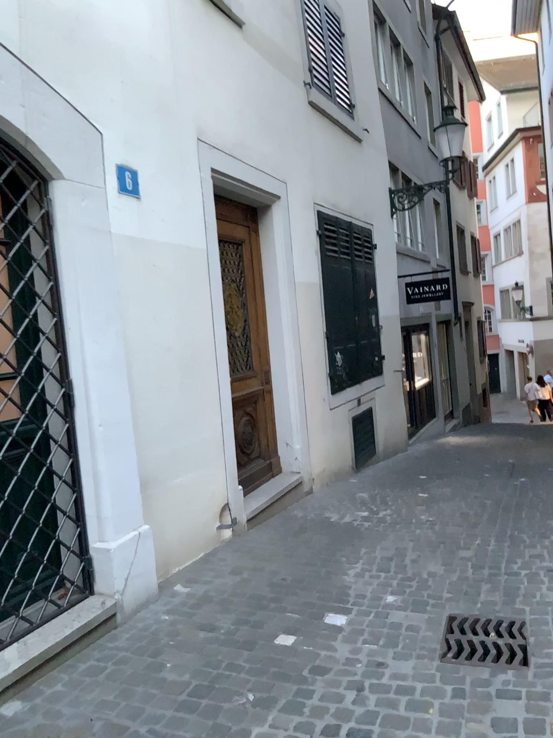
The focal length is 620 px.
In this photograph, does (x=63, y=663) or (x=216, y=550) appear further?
(x=216, y=550)

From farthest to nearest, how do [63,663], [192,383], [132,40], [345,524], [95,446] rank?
1. [345,524]
2. [192,383]
3. [132,40]
4. [95,446]
5. [63,663]

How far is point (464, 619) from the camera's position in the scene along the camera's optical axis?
120 inches

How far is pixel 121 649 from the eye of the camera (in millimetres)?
2881

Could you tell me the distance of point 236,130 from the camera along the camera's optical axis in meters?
4.78

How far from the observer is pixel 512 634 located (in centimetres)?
289

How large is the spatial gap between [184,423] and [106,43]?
7.41ft

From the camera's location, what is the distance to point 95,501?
126 inches

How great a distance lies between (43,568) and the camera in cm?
295

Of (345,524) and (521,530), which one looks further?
(345,524)

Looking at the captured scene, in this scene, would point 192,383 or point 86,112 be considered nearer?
point 86,112

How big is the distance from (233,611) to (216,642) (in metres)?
0.35

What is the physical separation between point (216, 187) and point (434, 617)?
10.8 feet

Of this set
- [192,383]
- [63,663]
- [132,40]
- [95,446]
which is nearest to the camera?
[63,663]

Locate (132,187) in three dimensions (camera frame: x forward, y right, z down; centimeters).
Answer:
(355, -82, -100)

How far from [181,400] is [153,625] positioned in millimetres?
1387

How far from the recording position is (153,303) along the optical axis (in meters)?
3.70

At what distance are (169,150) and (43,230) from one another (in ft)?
3.84

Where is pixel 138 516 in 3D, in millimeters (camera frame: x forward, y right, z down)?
(3441, -765, 865)

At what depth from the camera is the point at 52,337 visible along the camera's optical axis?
319cm

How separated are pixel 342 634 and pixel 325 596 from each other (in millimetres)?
447

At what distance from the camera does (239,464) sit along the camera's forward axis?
191 inches

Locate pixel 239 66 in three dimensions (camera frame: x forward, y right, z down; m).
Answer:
(4.86, -0.29, -2.32)
